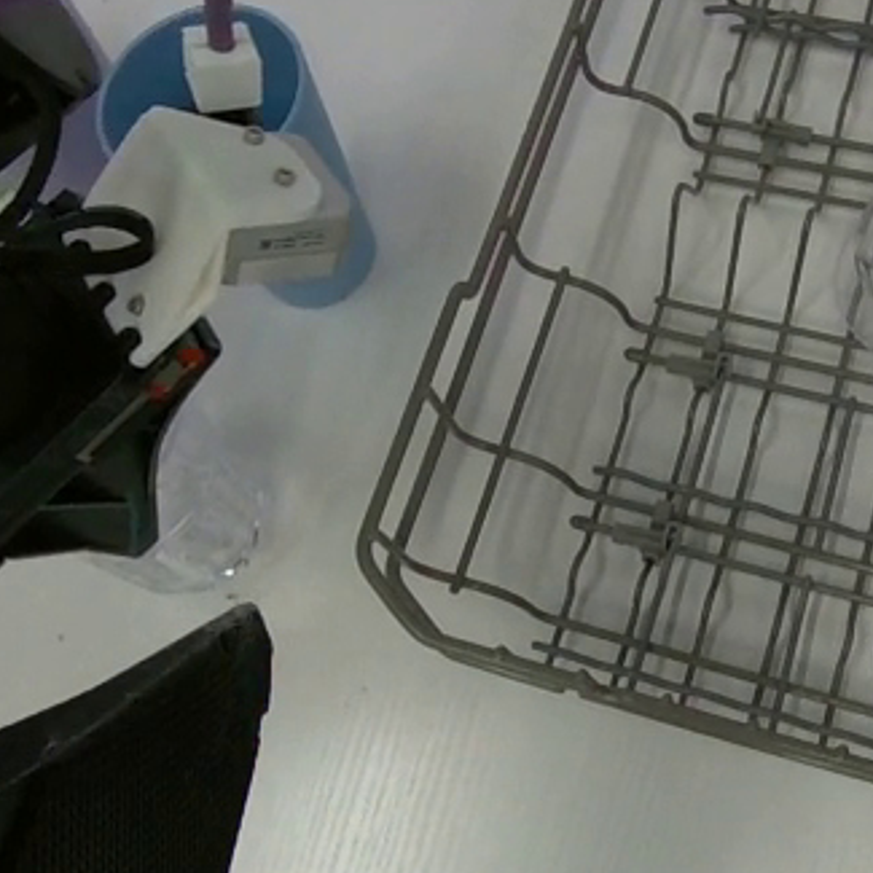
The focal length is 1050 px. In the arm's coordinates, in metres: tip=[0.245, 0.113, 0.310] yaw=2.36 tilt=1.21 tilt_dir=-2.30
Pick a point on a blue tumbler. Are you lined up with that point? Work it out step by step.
Blue tumbler: pixel (304, 103)
Where the gripper would land if lowered straight down: (678, 772)
Gap right in the image ≈ -0.130 m
Gap up in the image ≈ 0.243 m
Image right, in the arm's axes = (cos(yaw), sin(yaw)) = (cos(2.36), sin(2.36)) = (-0.710, 0.704)
Image up, in the arm's axes = (-sin(yaw), cos(yaw)) = (-0.704, -0.710)
Move = gap right × image right + gap up × image up = -0.130 × (-0.710, 0.704) + 0.243 × (-0.704, -0.710) = (-0.079, -0.264) m
New position = tip + move = (0.245, 0.113) + (-0.079, -0.264) = (0.166, -0.151) m
Length of the move = √((-0.079)² + (-0.264)²) = 0.276 m
Lined up (within 0.02 m)? 0.276 ≥ 0.02, so no
